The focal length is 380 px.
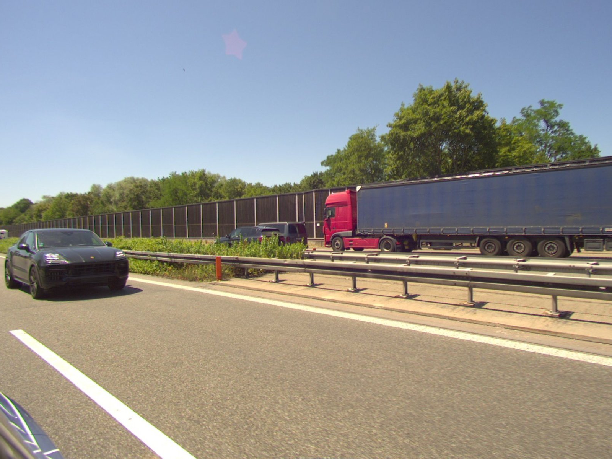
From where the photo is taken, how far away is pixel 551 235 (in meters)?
16.3

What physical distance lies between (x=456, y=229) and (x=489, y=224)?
1651mm

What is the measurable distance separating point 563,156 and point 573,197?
37.9m

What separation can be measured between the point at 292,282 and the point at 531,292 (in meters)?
6.35

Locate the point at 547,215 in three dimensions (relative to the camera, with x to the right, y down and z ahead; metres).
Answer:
(10.68, -0.62, 16.40)

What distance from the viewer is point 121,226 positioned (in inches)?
2887

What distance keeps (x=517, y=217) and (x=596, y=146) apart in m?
35.1

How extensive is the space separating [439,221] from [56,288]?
16.8 meters

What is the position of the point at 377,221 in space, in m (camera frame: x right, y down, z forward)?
(4.28, -0.47, 22.63)

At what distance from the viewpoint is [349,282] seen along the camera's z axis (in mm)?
9929

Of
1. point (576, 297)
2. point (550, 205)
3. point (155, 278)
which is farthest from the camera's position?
point (550, 205)

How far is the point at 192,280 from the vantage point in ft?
40.8

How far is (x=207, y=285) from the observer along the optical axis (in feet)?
38.2

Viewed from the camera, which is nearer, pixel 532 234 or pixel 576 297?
pixel 576 297

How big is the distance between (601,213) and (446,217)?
6.58 meters

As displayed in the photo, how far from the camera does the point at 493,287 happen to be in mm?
6068

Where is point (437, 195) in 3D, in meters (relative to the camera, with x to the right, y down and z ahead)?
(6.98, -1.77, 20.01)

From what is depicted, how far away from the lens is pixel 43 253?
11766 mm

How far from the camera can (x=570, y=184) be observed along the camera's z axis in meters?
15.8

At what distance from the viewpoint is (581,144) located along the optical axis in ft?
136

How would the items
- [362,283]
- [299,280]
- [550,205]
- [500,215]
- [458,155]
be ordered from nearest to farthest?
[362,283], [299,280], [550,205], [500,215], [458,155]

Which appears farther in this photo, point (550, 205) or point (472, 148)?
point (472, 148)

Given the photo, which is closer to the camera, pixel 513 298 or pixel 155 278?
pixel 513 298
